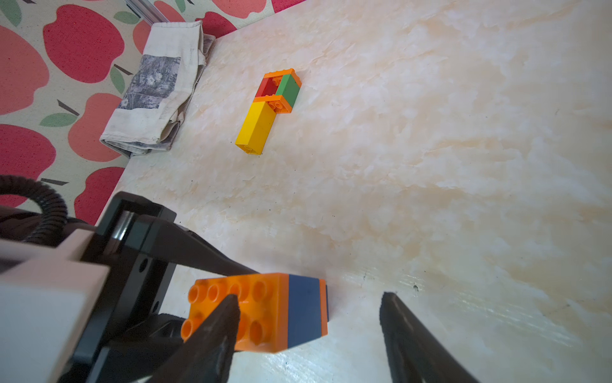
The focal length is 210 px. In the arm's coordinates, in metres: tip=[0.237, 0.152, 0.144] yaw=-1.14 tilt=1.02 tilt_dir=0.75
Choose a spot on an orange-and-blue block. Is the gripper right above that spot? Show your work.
Orange-and-blue block: at (264, 311)
Spot straight below the gripper: (375, 306)
Offset right in the image ≈ -0.034 m
Offset up in the image ≈ -0.002 m
Image right, in the arm's axes = (cos(yaw), sin(yaw)) = (cos(-1.14), sin(-1.14)) = (0.418, -0.909)
Image up, in the arm's axes = (-sin(yaw), cos(yaw)) = (0.909, 0.418)
Move = offset right * image right + offset up * image up = -0.034 * (0.418, -0.909) + (-0.002) * (0.909, 0.418) = (-0.016, 0.030) m
New position = tip + move = (0.237, 0.152) + (-0.016, 0.030) = (0.221, 0.182) m
Length of the move = sqrt((-0.016)^2 + 0.030^2) = 0.034 m
Lined up (within 0.02 m)? 0.034 >= 0.02, so no
